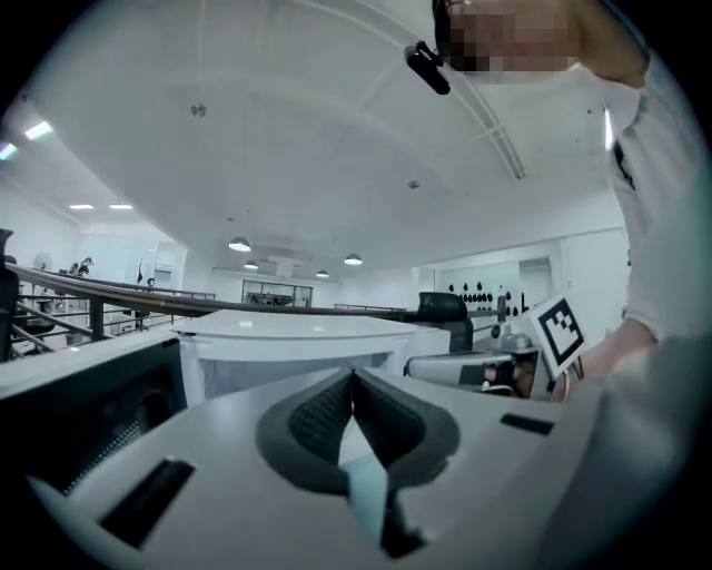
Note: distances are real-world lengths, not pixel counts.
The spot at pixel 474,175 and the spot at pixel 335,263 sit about 5.46 m from each other.
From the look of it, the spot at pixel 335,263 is 6.81 m from the camera.
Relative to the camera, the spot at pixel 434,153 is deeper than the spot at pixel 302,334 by 2.09 m.
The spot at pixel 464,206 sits 3.13 m from the camera.
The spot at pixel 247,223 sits 4.49 m from the camera.
